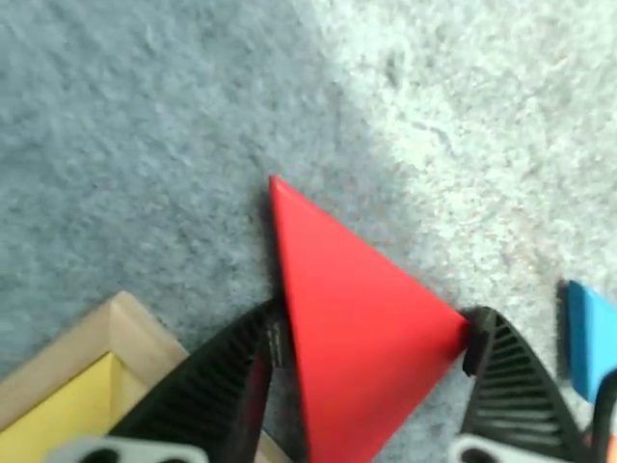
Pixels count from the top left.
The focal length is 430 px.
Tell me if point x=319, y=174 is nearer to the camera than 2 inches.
no
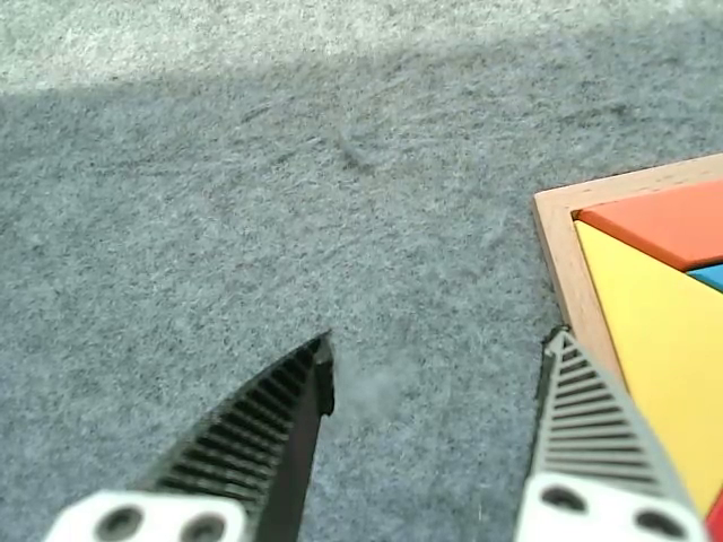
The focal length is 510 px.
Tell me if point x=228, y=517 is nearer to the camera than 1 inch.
no
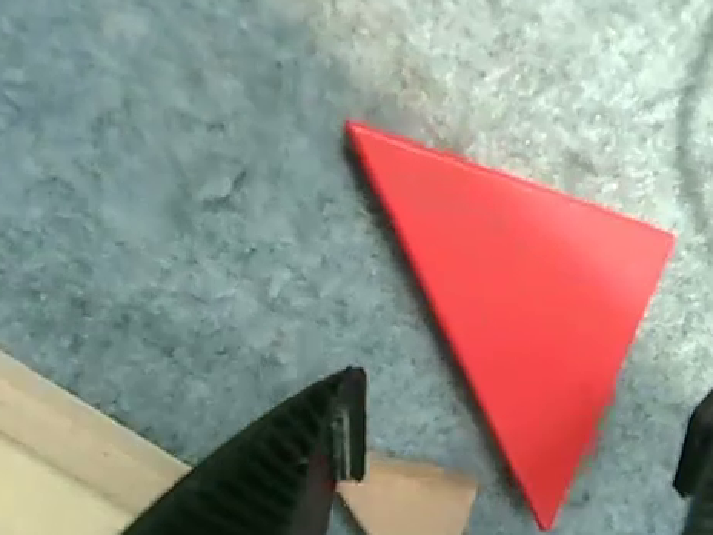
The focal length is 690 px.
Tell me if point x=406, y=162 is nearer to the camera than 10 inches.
yes
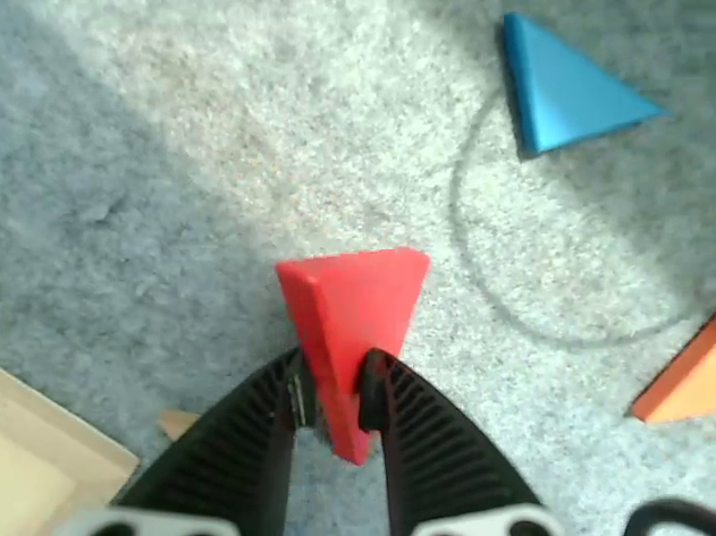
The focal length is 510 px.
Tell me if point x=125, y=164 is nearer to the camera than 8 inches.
yes
